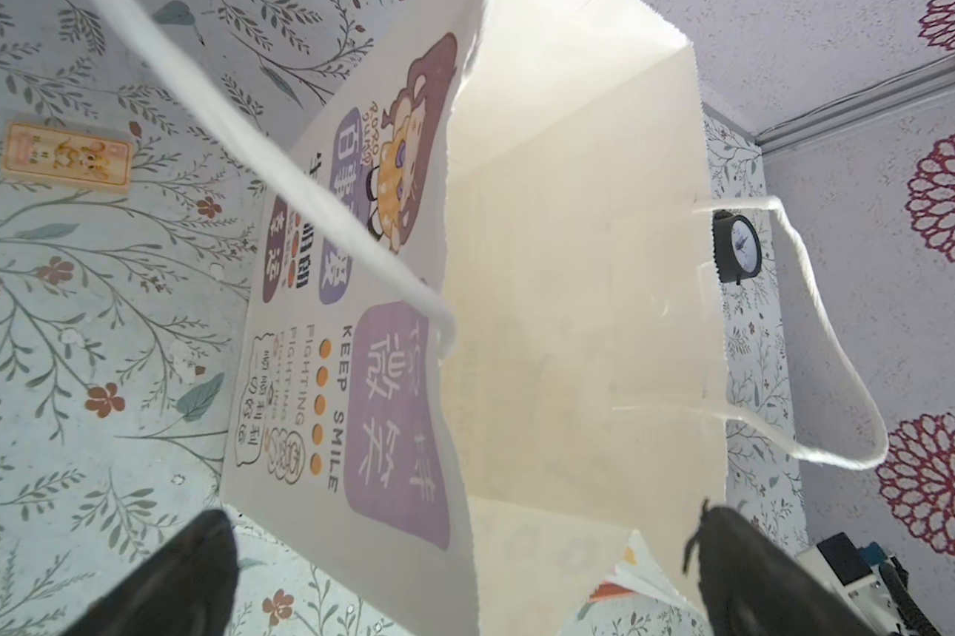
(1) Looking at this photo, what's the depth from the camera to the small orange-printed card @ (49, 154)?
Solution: Approx. 29.1 centimeters.
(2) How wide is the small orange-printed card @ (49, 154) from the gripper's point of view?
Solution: Approx. 3.1 centimeters.
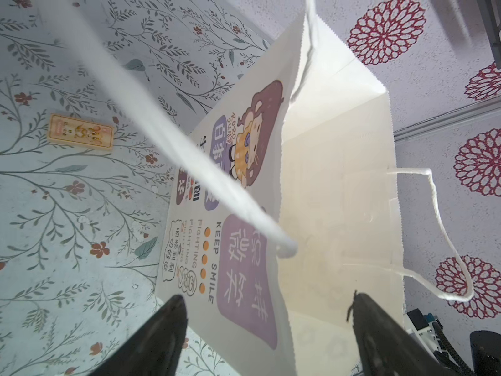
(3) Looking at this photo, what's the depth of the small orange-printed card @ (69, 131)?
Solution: Approx. 25.1 centimeters.
